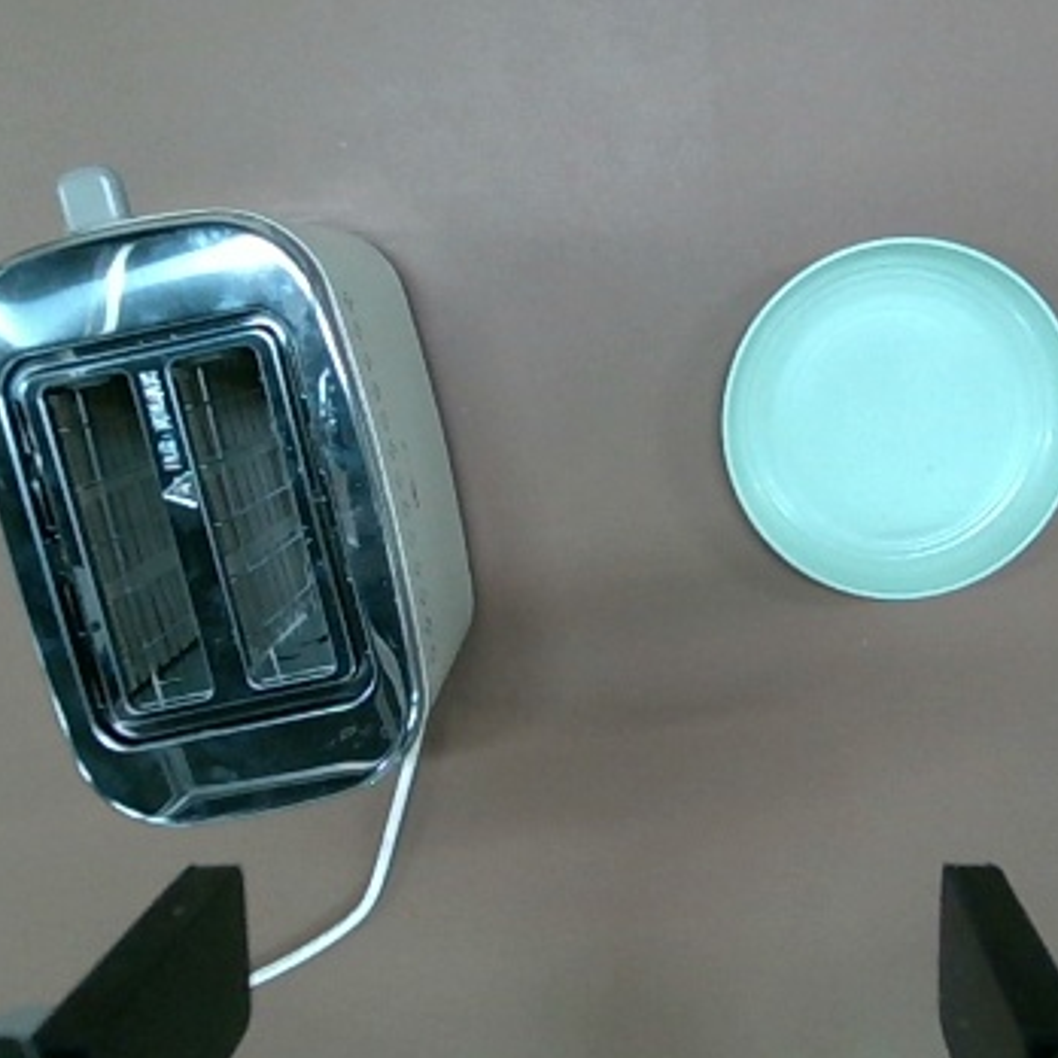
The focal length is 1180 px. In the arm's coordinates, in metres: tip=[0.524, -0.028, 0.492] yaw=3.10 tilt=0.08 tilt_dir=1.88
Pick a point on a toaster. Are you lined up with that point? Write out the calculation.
Toaster: pixel (220, 475)
Where the gripper would land: (630, 414)
Error right in the picture ≈ -0.167 m
Error up in the picture ≈ 0.001 m
Picture right, in the arm's axes = (cos(yaw), sin(yaw)) = (cos(3.10), sin(3.10)) = (-0.999, 0.042)
Picture up, in the arm's axes = (-sin(yaw), cos(yaw)) = (-0.042, -0.999)
Move = error right × picture right + error up × picture up = -0.167 × (-0.999, 0.042) + 0.001 × (-0.042, -0.999) = (0.167, -0.008) m
New position = tip + move = (0.524, -0.028) + (0.167, -0.008) = (0.691, -0.036) m
Length of the move = √(0.167² + (-0.008)²) = 0.167 m
Lined up (within 0.02 m)? 0.167 ≥ 0.02, so no
